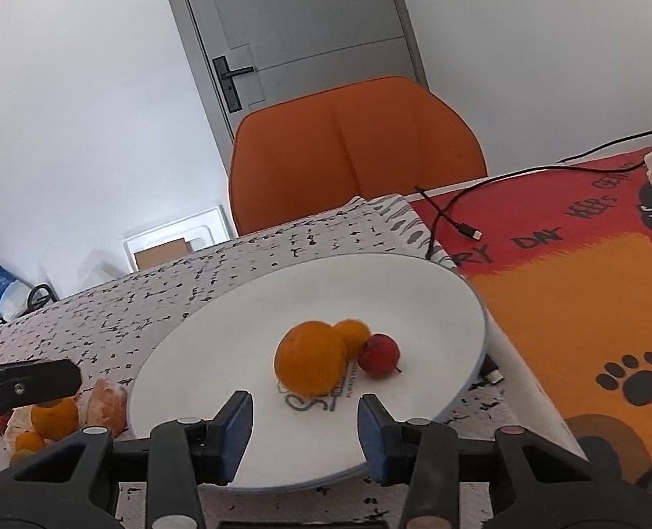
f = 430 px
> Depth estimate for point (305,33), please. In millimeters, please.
1543
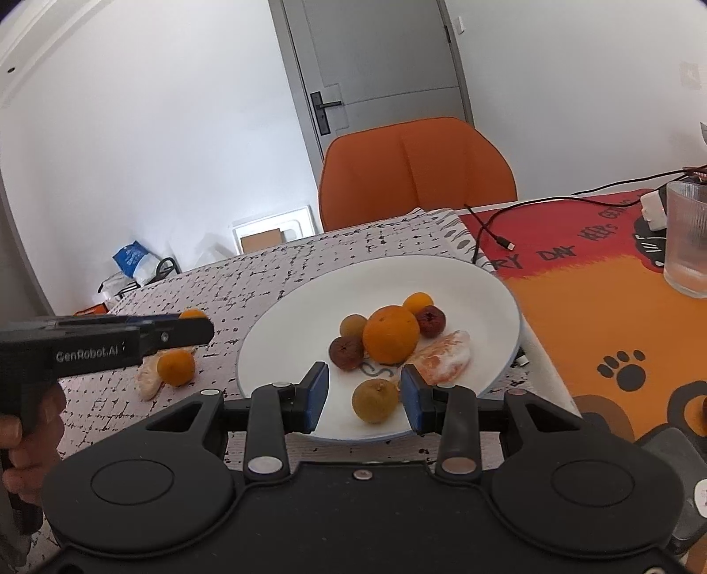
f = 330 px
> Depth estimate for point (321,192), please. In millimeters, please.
714
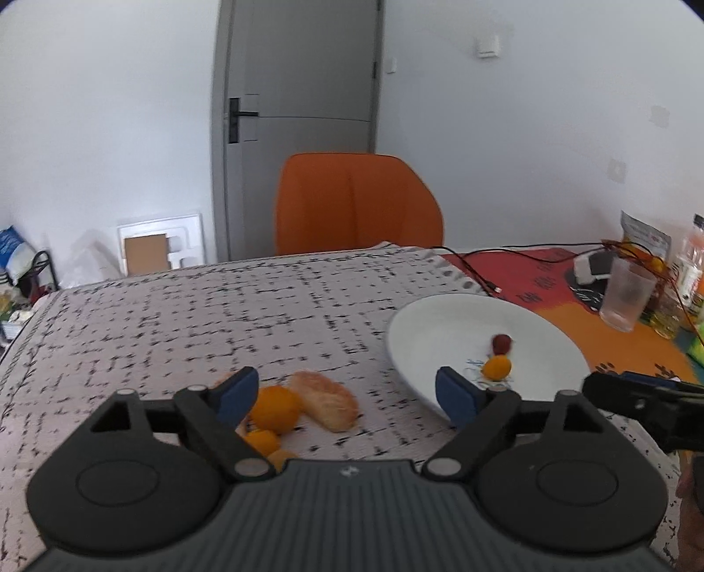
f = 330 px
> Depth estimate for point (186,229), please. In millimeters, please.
1512
